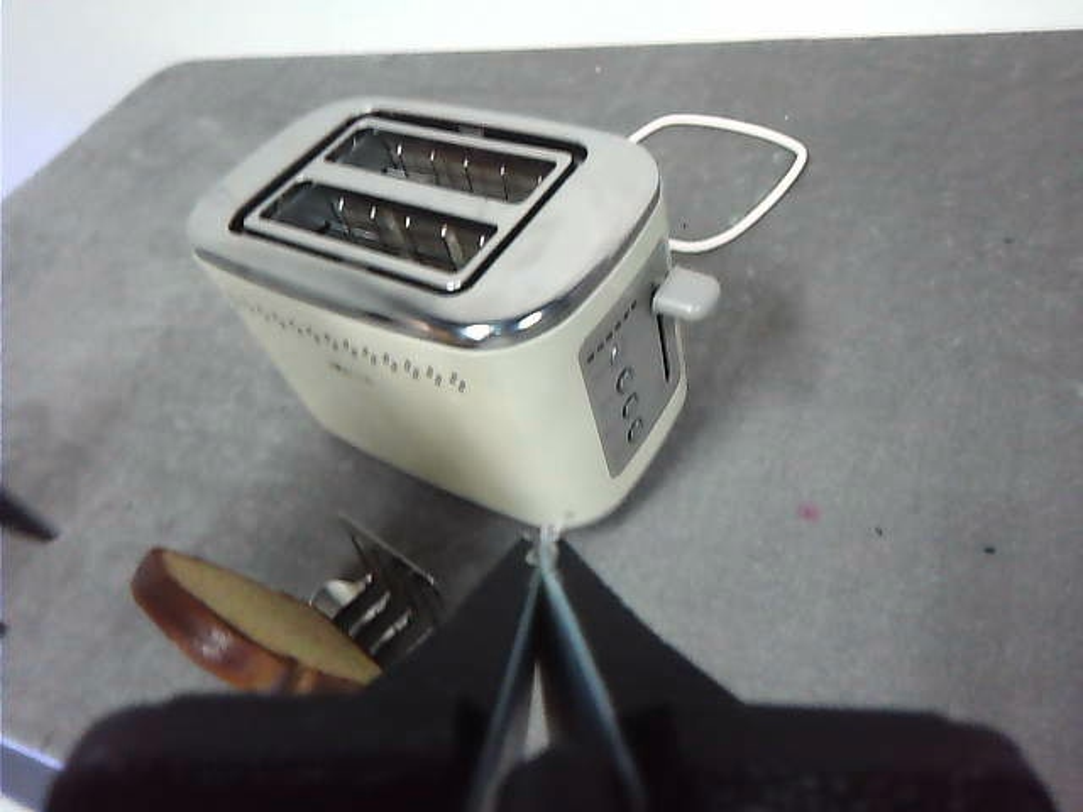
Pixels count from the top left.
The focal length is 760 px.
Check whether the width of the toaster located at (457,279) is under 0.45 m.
Yes.
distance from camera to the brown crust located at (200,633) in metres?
0.286 m.
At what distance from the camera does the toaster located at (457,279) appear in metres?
0.330 m.
